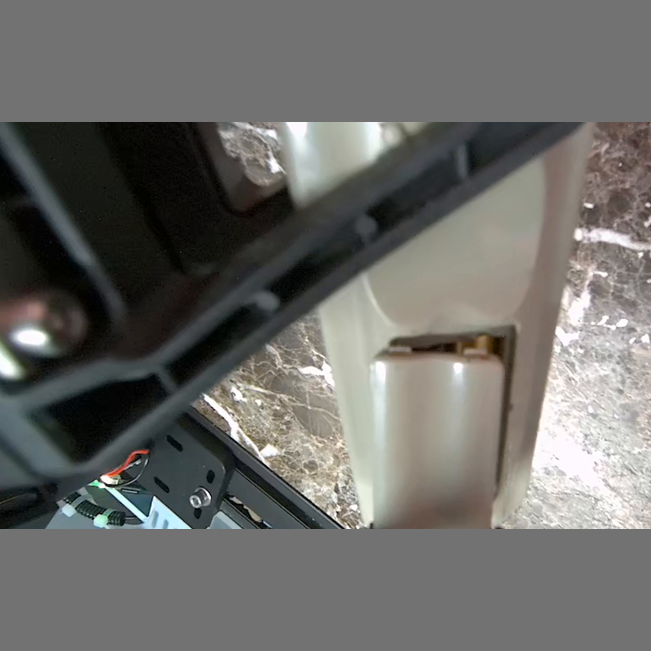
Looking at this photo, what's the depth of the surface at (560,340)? Approximately 186 mm.
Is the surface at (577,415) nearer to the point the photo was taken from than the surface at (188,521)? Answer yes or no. Yes.
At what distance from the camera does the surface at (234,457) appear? Approximately 325 mm.
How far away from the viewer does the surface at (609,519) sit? Approximately 192 mm.
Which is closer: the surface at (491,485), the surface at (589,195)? The surface at (491,485).
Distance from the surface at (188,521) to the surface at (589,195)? Approximately 342 mm.
